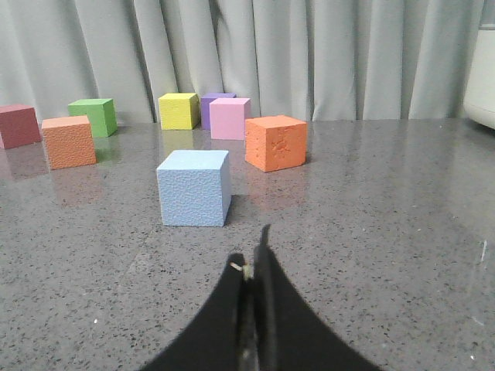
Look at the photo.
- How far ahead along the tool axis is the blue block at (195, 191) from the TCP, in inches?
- approx. 9.0 in
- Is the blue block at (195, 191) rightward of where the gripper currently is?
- nope
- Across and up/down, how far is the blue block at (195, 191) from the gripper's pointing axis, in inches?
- left 2.0 in / down 2.6 in
